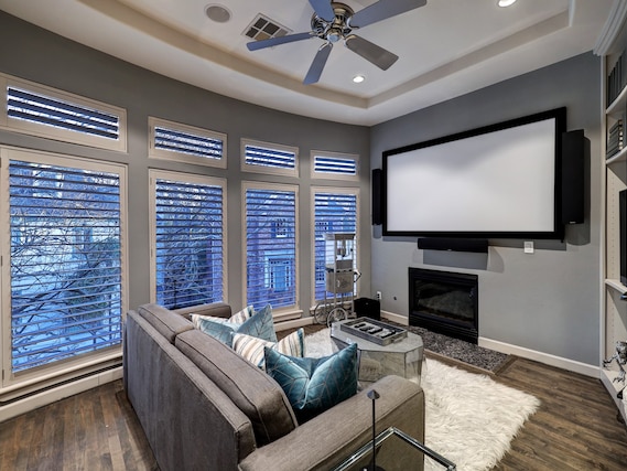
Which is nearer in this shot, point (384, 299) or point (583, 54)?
point (583, 54)

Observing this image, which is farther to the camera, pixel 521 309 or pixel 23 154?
pixel 521 309

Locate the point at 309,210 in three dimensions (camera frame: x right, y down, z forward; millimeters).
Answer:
(-67, -371, 4480)

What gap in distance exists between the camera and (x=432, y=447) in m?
1.98

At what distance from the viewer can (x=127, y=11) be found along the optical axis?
96.4 inches

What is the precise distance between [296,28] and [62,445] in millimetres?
3709

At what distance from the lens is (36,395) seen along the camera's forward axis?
244cm

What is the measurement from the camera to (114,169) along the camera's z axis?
9.46 feet

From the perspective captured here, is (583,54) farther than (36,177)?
Yes

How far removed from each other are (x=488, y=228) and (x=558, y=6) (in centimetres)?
212

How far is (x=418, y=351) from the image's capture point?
2.56 meters

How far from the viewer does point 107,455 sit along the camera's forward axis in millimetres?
1933

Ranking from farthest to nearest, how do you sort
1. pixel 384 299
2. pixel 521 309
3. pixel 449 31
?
pixel 384 299 > pixel 521 309 > pixel 449 31

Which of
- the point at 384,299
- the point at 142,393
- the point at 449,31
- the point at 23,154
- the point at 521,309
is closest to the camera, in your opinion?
the point at 142,393

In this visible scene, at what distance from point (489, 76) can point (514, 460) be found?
3572 millimetres

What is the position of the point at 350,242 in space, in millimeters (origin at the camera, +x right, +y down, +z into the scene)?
(566, 102, 4639)

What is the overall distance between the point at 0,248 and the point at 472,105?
4.90m

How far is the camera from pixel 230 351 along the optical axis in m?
1.49

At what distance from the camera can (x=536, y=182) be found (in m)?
3.28

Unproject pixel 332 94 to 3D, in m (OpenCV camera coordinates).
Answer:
(0.24, -1.86, 4.02)

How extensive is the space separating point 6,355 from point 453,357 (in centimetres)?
401

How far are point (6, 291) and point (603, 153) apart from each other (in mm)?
5183

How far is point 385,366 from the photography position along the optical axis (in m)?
2.65
